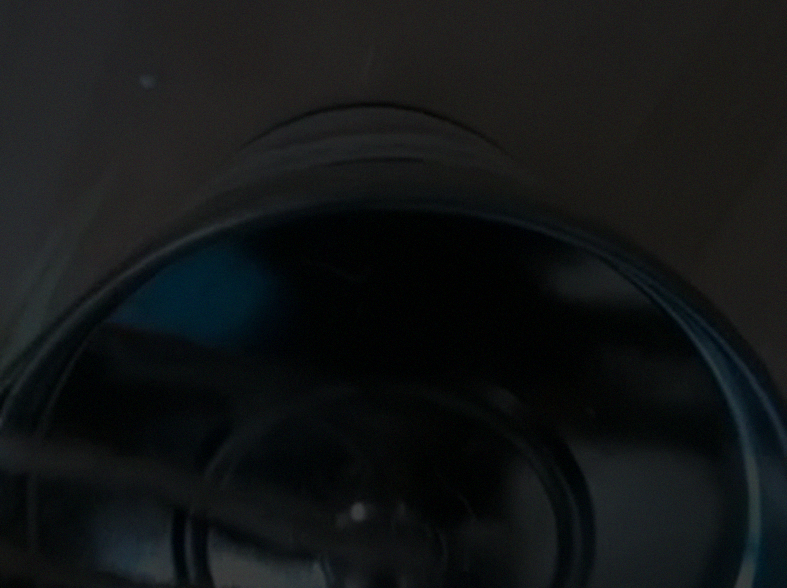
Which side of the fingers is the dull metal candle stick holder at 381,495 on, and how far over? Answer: 0.003 m left.
